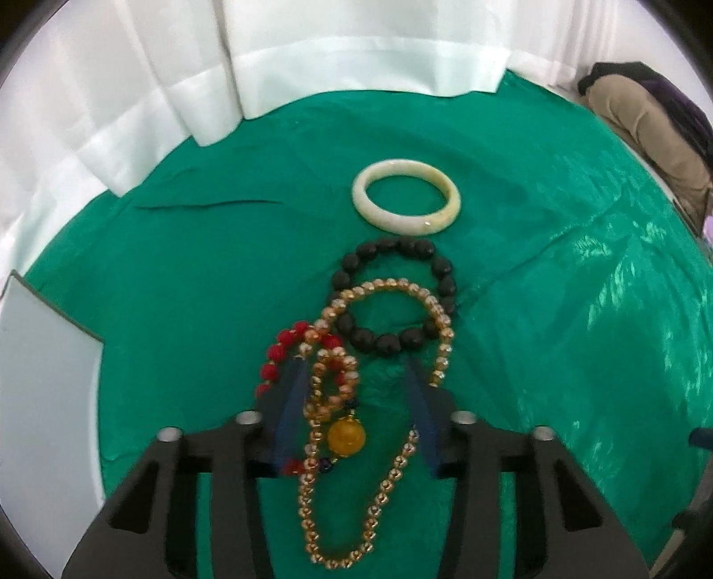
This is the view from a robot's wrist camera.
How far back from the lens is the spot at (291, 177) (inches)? about 8.3 in
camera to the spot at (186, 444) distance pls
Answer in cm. about 6.4 cm
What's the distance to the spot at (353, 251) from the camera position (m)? about 0.171 m
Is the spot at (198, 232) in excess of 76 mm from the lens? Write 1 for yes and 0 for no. 1
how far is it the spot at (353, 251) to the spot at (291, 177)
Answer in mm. about 96 mm
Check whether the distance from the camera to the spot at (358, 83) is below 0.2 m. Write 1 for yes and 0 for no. 0
